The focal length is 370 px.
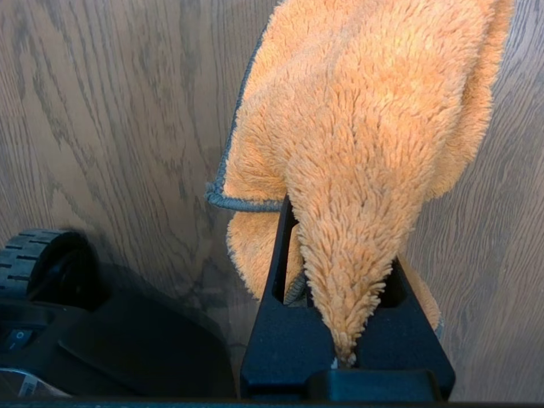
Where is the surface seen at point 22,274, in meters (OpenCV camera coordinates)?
(-0.290, 0.082, 0.437)

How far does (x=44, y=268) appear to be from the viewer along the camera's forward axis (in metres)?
0.459

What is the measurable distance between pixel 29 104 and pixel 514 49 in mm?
572

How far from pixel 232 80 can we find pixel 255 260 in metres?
0.340

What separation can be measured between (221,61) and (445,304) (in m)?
0.450

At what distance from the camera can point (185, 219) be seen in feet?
1.693

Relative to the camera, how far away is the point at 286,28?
0.123m

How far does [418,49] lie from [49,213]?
57.4 centimetres

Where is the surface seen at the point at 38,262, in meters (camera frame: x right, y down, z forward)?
(-0.278, 0.069, 0.447)

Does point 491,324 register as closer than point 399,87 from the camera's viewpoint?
No

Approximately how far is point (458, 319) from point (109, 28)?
0.603 m

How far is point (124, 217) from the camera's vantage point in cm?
52.6

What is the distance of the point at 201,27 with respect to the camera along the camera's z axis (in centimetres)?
40.8

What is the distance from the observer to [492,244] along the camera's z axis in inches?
18.25

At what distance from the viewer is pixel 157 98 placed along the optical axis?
1.470 feet

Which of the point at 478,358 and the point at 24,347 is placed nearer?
the point at 24,347

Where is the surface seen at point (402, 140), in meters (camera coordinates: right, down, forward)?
(0.030, -0.015, 0.082)

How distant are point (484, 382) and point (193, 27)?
2.243 ft

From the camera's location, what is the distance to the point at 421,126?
0.083 m

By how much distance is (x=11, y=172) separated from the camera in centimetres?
51.3

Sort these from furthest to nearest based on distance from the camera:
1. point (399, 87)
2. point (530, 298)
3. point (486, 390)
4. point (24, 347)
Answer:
1. point (486, 390)
2. point (530, 298)
3. point (24, 347)
4. point (399, 87)

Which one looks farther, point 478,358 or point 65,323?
point 478,358

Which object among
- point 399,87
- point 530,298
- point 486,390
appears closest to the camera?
point 399,87
